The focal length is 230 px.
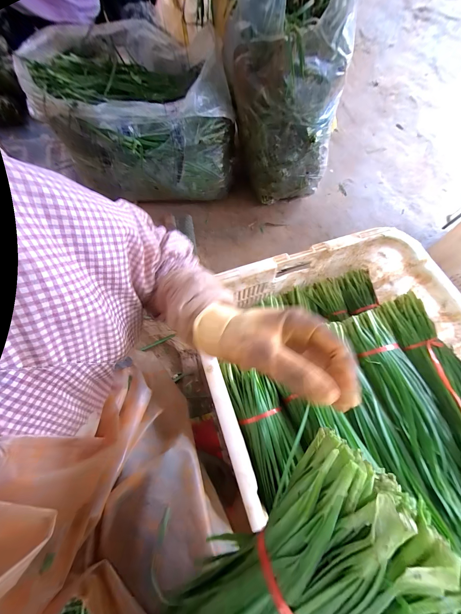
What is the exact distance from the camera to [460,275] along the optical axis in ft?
2.215

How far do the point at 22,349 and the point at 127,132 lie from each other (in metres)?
0.689

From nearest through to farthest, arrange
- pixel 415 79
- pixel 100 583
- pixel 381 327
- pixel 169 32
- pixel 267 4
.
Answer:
pixel 100 583, pixel 381 327, pixel 267 4, pixel 169 32, pixel 415 79

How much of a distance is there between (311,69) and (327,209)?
0.455 m

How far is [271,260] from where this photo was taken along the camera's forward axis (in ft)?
1.407

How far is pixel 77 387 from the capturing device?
0.204 meters

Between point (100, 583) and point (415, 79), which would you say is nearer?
point (100, 583)

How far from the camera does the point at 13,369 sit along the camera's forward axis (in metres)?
0.155

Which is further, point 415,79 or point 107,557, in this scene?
point 415,79

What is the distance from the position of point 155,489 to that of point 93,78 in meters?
0.953

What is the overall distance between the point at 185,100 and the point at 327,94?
39.9 cm

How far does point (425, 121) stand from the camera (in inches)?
46.44

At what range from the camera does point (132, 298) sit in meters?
0.247

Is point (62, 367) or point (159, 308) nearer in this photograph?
point (62, 367)

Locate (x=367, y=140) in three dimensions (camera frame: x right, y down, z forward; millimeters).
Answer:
(694, -841, 1152)

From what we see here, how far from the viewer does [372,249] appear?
0.498 metres

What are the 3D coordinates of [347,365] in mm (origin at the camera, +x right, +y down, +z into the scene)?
(89, 45, 172)

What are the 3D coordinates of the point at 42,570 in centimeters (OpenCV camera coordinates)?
(-19.2, 27.1, 23.1)

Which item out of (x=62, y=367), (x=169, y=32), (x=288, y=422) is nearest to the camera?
(x=62, y=367)

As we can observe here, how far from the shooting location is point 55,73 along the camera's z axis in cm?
61.7

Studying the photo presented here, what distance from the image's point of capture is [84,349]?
7.53 inches

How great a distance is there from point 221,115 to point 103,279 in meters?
0.719

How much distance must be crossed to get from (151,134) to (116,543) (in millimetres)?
855
